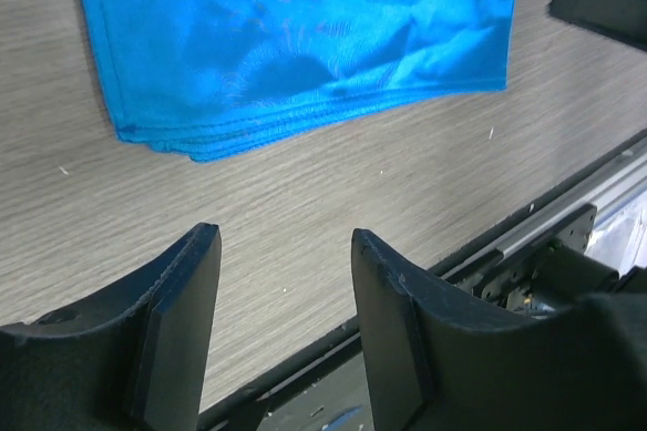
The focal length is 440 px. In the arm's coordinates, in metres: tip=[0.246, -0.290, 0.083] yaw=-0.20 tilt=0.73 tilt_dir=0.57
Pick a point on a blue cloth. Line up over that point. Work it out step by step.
Blue cloth: pixel (246, 30)
Spot straight below the gripper: (203, 170)
Gap right in the image ~ 0.021 m
Gap up in the image ~ 0.061 m
Image right, in the arm's axes = (cos(yaw), sin(yaw)) = (cos(-0.20), sin(-0.20)) = (0.980, -0.199)
Image up, in the arm's axes = (-sin(yaw), cos(yaw)) = (0.199, 0.980)
Move = gap right * image right + gap up * image up = 0.021 * (0.980, -0.199) + 0.061 * (0.199, 0.980) = (0.033, 0.056) m
Target = tip + move = (0.246, -0.290) + (0.033, 0.056) = (0.279, -0.234) m
Distance to move = sqrt(0.033**2 + 0.056**2) = 0.065 m
Lined up before moving (within 0.02 m)? 0.065 >= 0.02, so no
